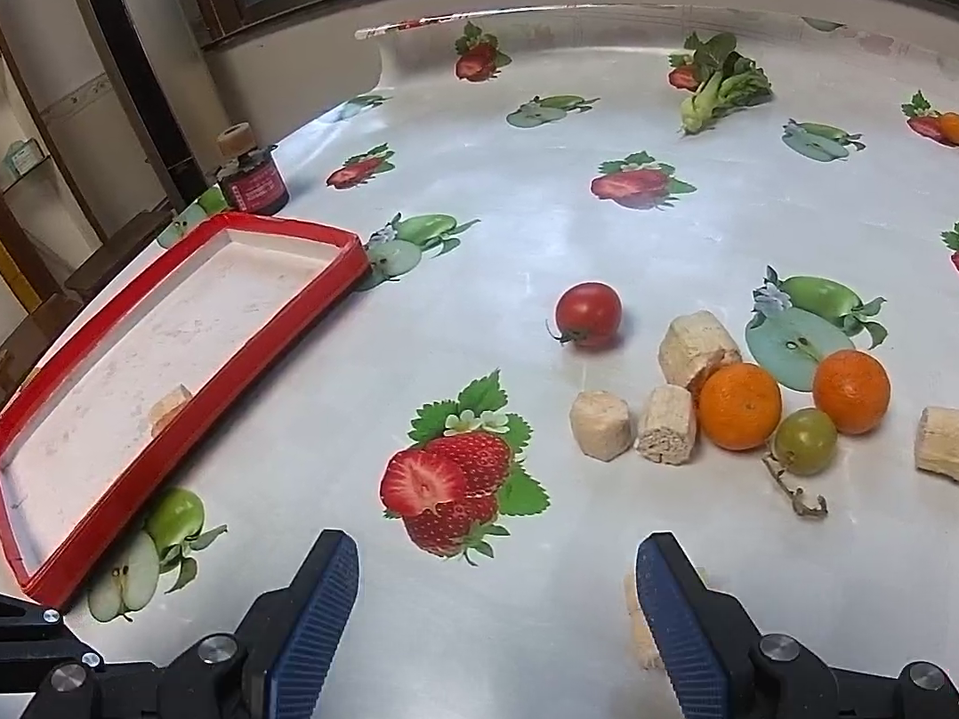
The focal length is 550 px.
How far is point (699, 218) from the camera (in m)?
0.322
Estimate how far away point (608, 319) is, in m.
0.250
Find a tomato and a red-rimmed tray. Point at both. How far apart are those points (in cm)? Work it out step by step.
Tomato: at (591, 311), depth: about 25.0 cm
Red-rimmed tray: at (76, 455), depth: about 29.4 cm
Difference in the image plane: about 34.0 cm
Depth difference = 29.4 - 25.0 = 4.4 cm
Distance = sqrt(difference in the image plane^2 + depth difference^2) = sqrt(34.0^2 + 4.4^2) = 34.3 cm
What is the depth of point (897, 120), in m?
0.390
